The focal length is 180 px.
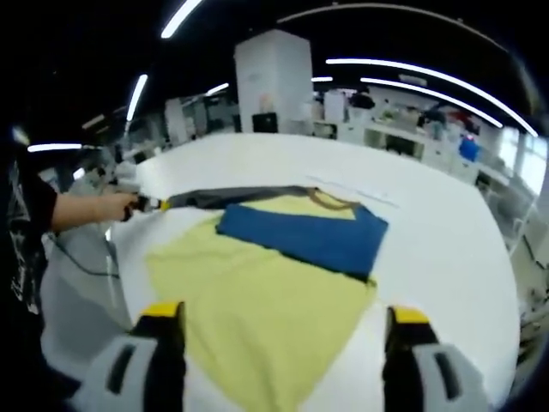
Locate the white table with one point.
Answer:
(437, 249)

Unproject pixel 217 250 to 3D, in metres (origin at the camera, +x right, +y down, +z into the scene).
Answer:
(-0.118, 0.051, 0.312)

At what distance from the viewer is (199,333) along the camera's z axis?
0.607ft

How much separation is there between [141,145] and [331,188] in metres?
5.770

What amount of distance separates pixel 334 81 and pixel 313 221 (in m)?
6.358

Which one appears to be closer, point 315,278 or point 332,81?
point 315,278

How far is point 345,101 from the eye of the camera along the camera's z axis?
76.67 inches

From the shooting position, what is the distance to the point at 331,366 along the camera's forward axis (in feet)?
0.485

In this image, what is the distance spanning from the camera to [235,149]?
96.2cm

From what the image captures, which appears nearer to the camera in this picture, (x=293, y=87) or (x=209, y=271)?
(x=209, y=271)

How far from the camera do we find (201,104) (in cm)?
443.4

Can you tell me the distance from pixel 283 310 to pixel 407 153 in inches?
135.08

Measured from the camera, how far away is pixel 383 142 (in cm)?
253.0

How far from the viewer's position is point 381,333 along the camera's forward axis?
170mm

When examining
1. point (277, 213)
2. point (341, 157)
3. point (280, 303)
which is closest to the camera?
point (280, 303)

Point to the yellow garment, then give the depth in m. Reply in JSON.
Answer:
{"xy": [257, 300], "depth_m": 0.228}

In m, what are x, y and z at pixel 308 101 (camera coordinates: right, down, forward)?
(0.499, -2.295, 2.836)

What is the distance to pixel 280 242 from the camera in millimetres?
312

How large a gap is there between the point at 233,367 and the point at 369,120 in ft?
9.005
